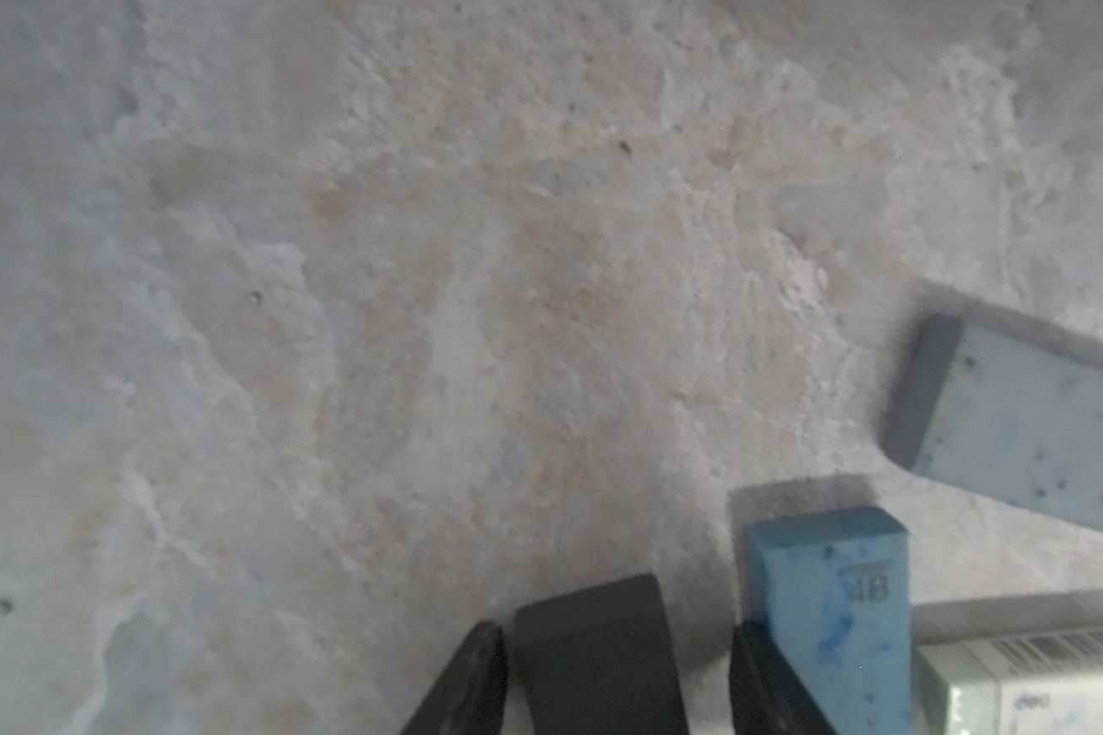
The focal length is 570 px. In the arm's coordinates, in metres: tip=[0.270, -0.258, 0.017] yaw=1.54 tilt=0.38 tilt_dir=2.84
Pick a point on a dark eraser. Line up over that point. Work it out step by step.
Dark eraser: pixel (604, 717)
Where the gripper would land: (622, 643)
Error right in the picture ≈ -0.004 m
Error up in the picture ≈ -0.008 m
Picture right, in the arm's axes = (cos(yaw), sin(yaw)) = (cos(1.54), sin(1.54)) = (0.031, 1.000)
Picture up, in the arm's axes = (-sin(yaw), cos(yaw)) = (-1.000, 0.031)
Move = error right × picture right + error up × picture up = -0.004 × (0.031, 1.000) + (-0.008) × (-1.000, 0.031) = (0.008, -0.004) m
Target = tip + move = (0.270, -0.258) + (0.008, -0.004) = (0.278, -0.262) m
Distance to move = √(0.008² + (-0.004)²) = 0.009 m
Lined up to begin with (within 0.02 m)? 0.009 < 0.02, so yes
